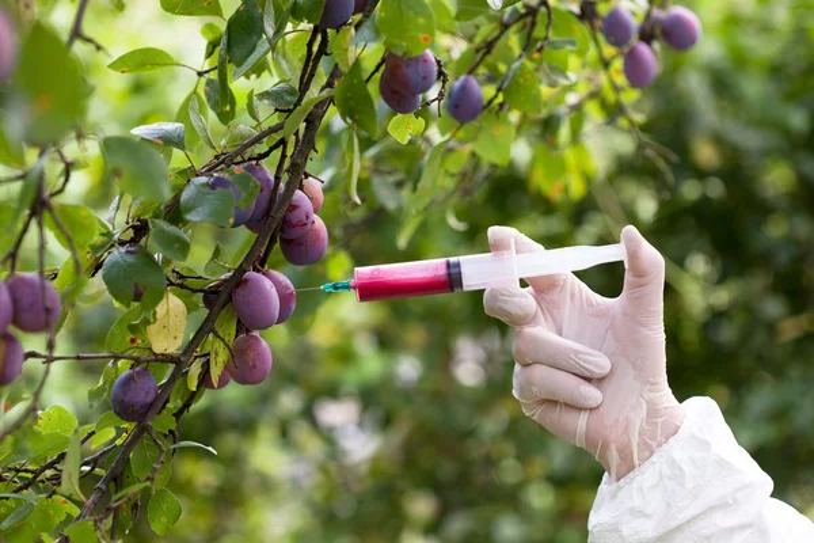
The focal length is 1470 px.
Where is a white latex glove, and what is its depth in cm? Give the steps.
Location: (593, 354)
Endpoints: (514, 230), (642, 460)
Apparent span = sqrt((642 - 514)**2 + (460 - 230)**2) = 263 px
True span ~ 14.8 cm
Distance = focal length * true span / apparent span = 1470 * 14.8 / 263 = 82.7 cm
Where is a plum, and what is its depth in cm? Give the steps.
Location: (262, 194)
Endpoints: (258, 226), (262, 164)
Apparent span = sqrt((262 - 258)**2 + (226 - 164)**2) = 62 px
True span ~ 2.7 cm
Distance = focal length * true span / apparent span = 1470 * 2.7 / 62 = 64.0 cm
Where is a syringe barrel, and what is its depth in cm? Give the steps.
Location: (407, 280)
Endpoints: (352, 285), (460, 273)
Apparent span = sqrt((460 - 352)**2 + (285 - 273)**2) = 109 px
True span ~ 5.6 cm
Distance = focal length * true span / apparent span = 1470 * 5.6 / 109 = 75.5 cm
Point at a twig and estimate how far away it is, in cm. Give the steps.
Location: (106, 357)
Endpoints: (26, 356), (179, 359)
Apparent span = sqrt((179 - 26)**2 + (359 - 356)**2) = 153 px
True span ~ 6.8 cm
Distance = focal length * true span / apparent span = 1470 * 6.8 / 153 = 65.3 cm
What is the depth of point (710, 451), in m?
0.828
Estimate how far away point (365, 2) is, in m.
0.667
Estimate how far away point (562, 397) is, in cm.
80.5
